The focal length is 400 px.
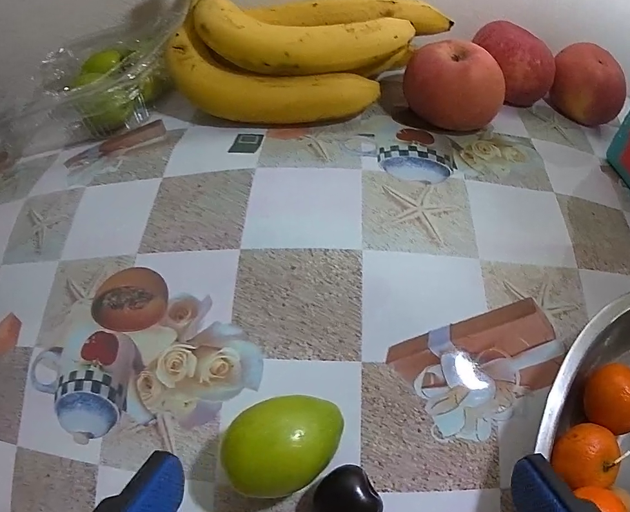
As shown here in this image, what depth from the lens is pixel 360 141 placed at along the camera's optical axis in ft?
0.875

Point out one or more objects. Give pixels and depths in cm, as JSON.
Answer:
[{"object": "desk", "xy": [305, 219], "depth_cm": 22.8}, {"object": "dark plum", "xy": [347, 496], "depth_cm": 13.3}, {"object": "green fruit", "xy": [280, 445], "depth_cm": 13.4}]

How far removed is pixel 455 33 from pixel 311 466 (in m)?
0.378

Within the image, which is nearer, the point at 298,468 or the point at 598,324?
the point at 298,468

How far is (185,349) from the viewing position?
19.2 cm

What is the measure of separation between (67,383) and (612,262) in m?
0.344

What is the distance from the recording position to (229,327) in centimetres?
19.7

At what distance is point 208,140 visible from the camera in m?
0.277

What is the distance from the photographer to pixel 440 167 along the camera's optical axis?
25.0 centimetres

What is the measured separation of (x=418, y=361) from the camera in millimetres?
181

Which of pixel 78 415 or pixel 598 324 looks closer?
pixel 598 324

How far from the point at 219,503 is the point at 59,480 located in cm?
9.6

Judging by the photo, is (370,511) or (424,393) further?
(424,393)

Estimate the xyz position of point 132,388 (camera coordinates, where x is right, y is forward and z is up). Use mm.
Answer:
(-96, 183, -64)

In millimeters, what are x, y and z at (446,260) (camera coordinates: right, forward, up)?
(72, 211, -1)

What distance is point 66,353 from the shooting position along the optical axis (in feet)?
0.643

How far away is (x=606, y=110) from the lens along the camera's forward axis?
266 mm

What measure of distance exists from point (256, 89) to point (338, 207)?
11.1 cm
